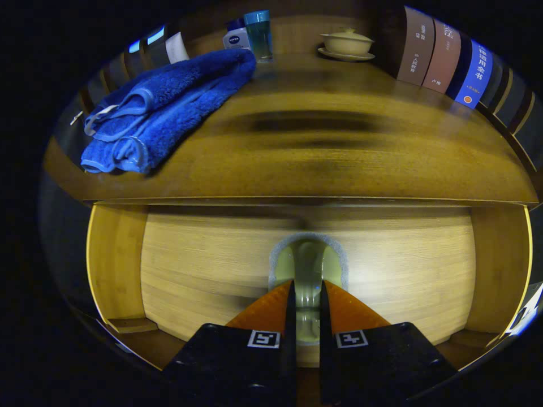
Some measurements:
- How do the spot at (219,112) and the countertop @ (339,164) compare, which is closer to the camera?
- the countertop @ (339,164)
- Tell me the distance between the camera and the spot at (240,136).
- 10.7 centimeters
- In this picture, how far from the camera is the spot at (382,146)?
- 8.4 centimeters
